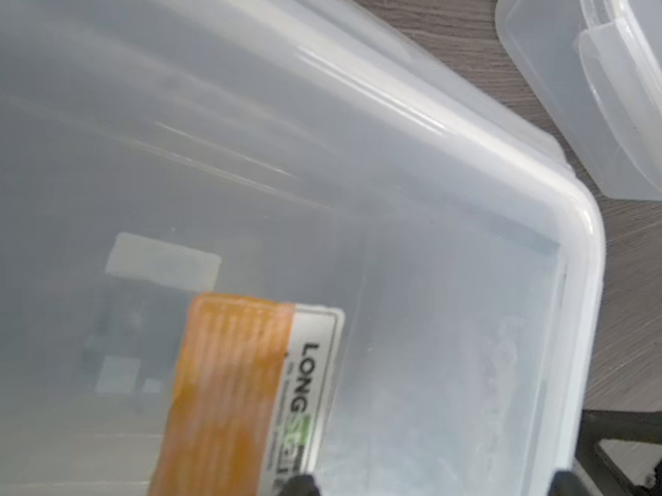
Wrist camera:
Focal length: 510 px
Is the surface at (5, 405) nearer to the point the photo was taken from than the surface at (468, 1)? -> yes
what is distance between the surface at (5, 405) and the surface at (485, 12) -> around 0.257 meters
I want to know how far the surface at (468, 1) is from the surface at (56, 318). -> around 0.224 meters
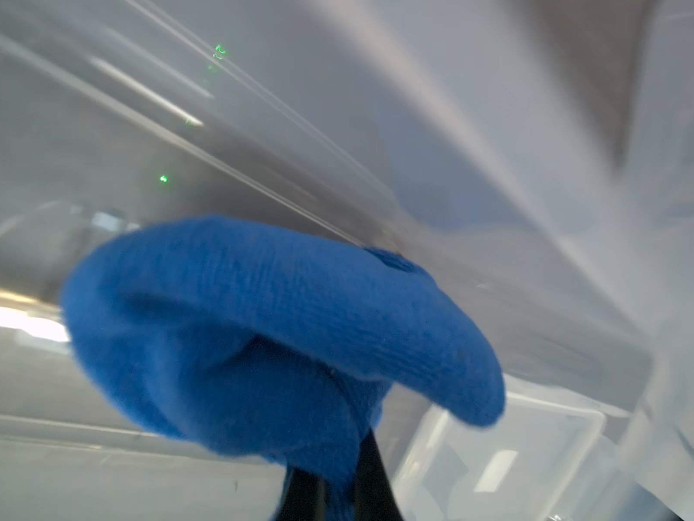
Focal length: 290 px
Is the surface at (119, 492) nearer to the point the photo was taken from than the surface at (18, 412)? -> no
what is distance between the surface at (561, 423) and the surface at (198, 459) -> around 0.261 meters
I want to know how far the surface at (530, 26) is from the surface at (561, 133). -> around 0.051 meters
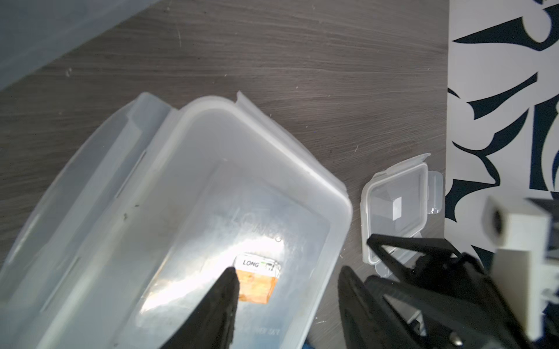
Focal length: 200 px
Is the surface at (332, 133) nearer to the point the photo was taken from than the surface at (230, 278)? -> no
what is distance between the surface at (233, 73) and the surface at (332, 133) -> around 0.149 meters
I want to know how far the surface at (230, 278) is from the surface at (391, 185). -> around 0.355 meters
